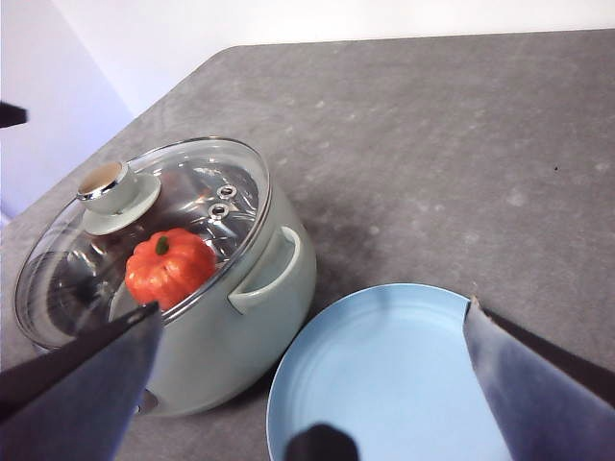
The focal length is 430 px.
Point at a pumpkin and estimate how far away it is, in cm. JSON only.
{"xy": [171, 268], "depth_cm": 38.7}
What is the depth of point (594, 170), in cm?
42.8
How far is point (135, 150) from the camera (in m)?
0.818
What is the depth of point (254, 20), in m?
0.934
